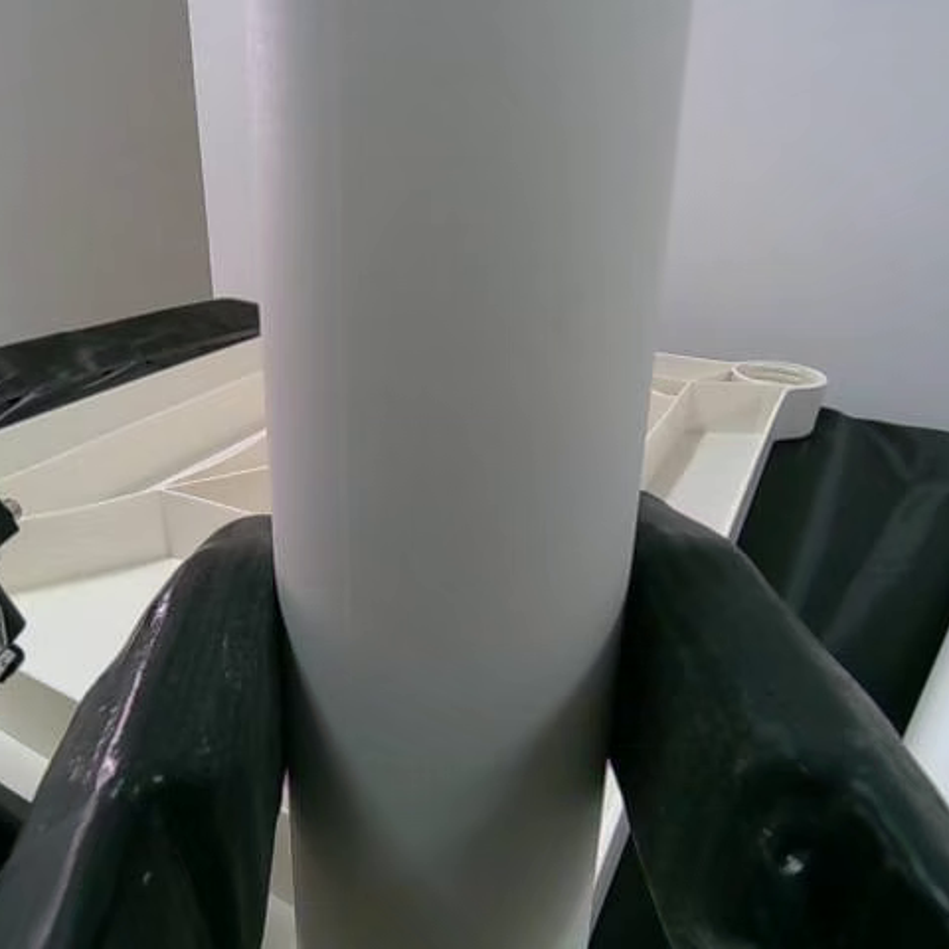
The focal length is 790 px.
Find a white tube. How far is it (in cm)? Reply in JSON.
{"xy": [467, 169], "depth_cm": 5.7}
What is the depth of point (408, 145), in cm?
5.7
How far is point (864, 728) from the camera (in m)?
0.059
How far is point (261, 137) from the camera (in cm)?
6.2
